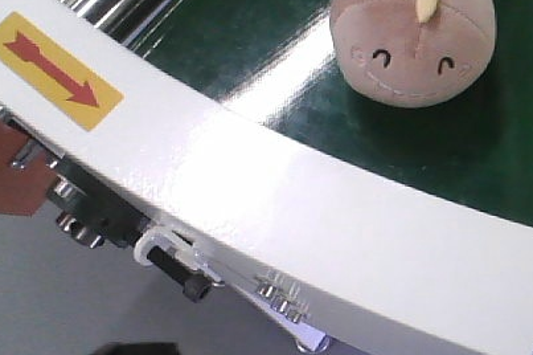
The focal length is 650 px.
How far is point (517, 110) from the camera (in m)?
0.349
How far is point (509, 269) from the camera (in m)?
0.278
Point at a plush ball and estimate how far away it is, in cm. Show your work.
Location: (413, 19)
Edge pixels: (331, 19), (495, 19)
Size in pixels = 495 − 331 = 164 px
Real size ≈ 7.8 cm
Depth = focal length × real size / size in pixels = 650 × 7.8 / 164 = 30.9 cm
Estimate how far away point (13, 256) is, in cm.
118.4
